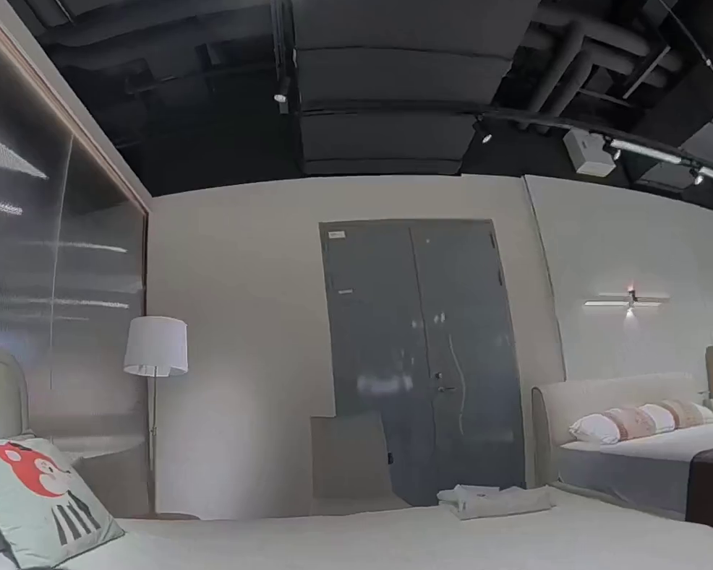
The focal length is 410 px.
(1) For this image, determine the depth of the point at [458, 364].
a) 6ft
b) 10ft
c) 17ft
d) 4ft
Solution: b) 10ft
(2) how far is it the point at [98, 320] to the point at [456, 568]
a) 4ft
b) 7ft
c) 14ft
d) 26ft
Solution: b) 7ft
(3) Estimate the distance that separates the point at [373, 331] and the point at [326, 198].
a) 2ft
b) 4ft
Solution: b) 4ft
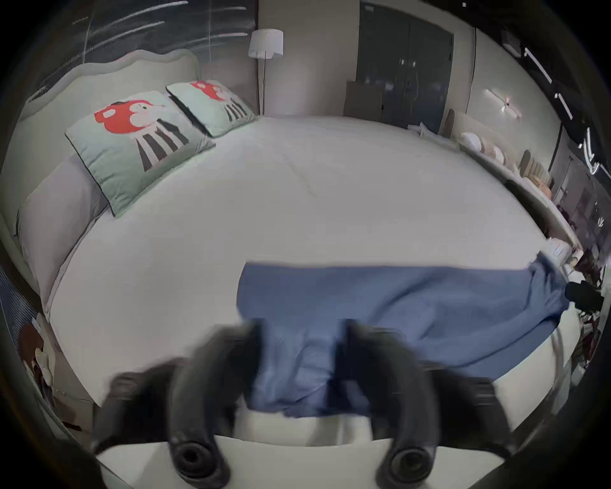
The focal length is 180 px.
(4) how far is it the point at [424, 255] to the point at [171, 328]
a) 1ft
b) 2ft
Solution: a) 1ft
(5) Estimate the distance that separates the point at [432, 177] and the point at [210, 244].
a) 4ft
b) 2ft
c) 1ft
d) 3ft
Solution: b) 2ft
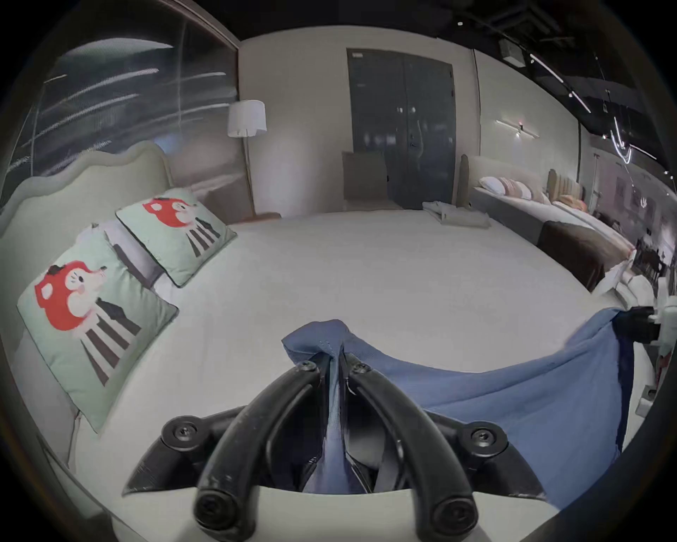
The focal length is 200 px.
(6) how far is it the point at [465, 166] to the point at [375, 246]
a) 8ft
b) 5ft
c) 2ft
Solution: a) 8ft
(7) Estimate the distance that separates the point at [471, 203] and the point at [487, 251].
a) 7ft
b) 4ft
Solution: a) 7ft
